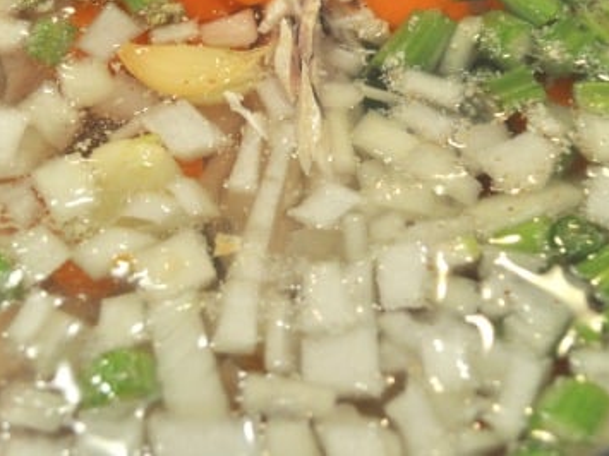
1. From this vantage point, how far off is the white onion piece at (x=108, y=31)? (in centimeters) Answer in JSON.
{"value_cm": 41.7}
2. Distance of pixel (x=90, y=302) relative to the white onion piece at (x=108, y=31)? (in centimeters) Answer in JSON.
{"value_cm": 7.9}
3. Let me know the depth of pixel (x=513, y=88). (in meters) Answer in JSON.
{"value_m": 0.395}
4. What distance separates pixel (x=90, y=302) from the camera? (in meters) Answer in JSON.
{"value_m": 0.368}
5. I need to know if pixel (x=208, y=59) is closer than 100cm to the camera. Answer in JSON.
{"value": true}
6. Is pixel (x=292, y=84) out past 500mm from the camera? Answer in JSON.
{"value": false}
